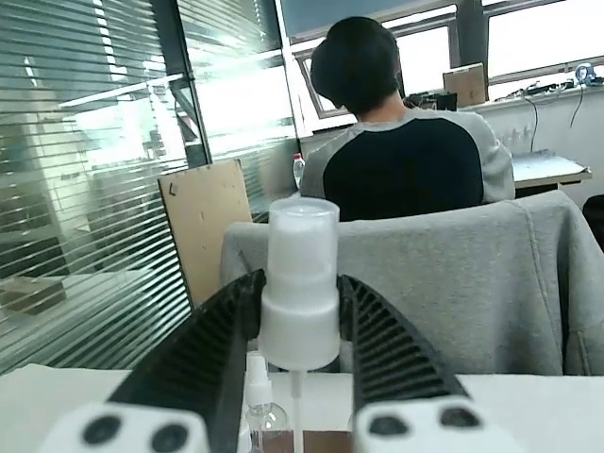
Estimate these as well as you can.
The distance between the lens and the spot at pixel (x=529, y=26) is 2.40 m.
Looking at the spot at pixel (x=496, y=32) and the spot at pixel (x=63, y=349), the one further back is the spot at pixel (x=496, y=32).
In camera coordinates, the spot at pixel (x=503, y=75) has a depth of 2.50 m.
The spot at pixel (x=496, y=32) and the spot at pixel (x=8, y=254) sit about 2.59 m from each other.
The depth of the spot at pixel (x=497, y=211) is 0.55 m.
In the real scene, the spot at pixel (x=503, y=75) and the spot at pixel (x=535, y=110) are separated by 0.34 m, point to point.
